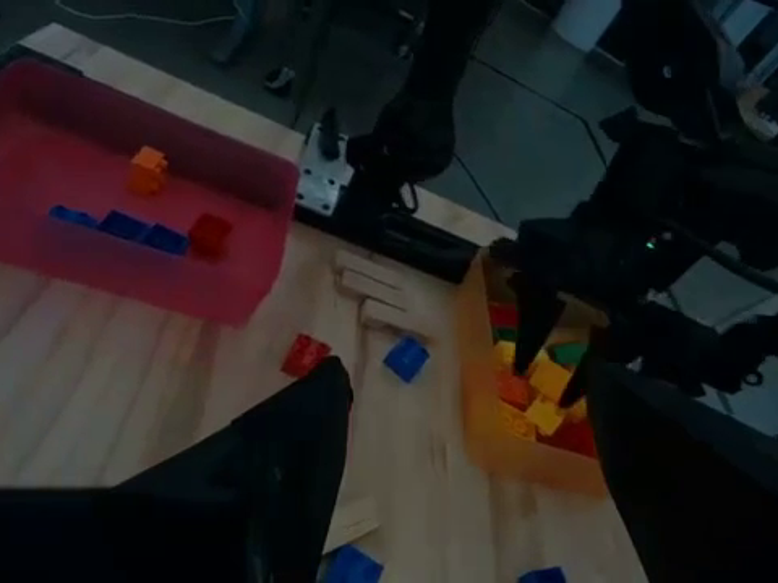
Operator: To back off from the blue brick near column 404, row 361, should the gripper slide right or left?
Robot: right
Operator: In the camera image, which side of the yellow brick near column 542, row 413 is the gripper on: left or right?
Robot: left
